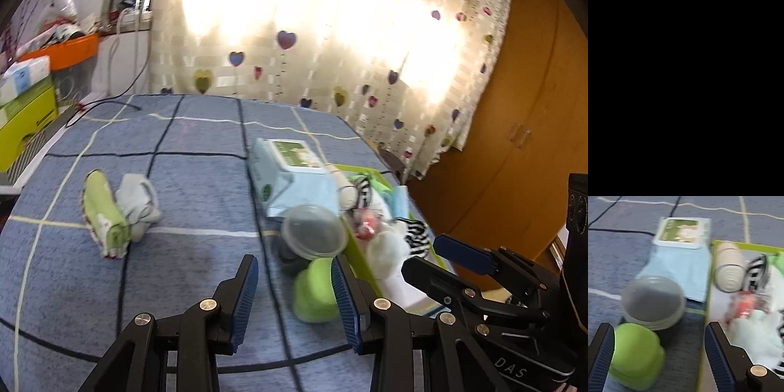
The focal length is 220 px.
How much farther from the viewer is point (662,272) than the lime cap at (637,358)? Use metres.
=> Just about 0.089 metres.
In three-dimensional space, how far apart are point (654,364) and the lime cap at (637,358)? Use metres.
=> Roughly 0.019 metres.
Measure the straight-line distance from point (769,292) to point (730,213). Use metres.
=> Just about 0.282 metres.
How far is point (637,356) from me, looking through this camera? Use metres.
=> 0.193 metres, roughly.
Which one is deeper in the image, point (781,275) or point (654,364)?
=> The farther one is point (781,275).
